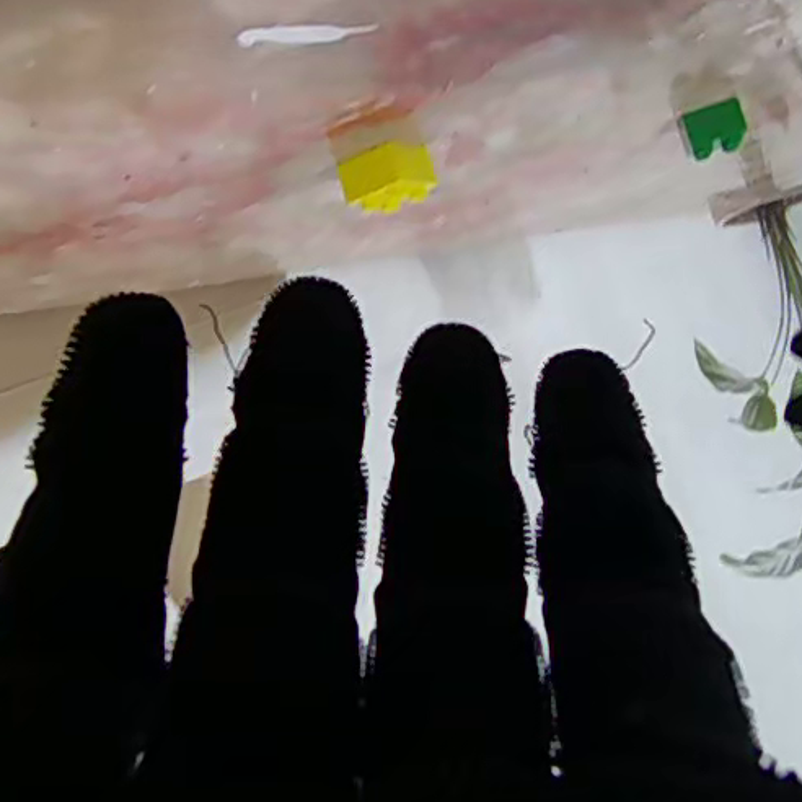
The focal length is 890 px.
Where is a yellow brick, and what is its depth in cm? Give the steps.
Pixel: (388, 175)
Opposite edges: (346, 195), (431, 161)
Span in the image = √((431 - 346)² + (195 - 161)²) = 92 px
Physical span ≈ 4.3 cm
Distance from the camera = focal length · physical span / span in the image = 890 · 4.3 / 92 = 41.6 cm
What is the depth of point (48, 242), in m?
0.407
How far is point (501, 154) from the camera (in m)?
0.467
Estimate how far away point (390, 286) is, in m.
0.713
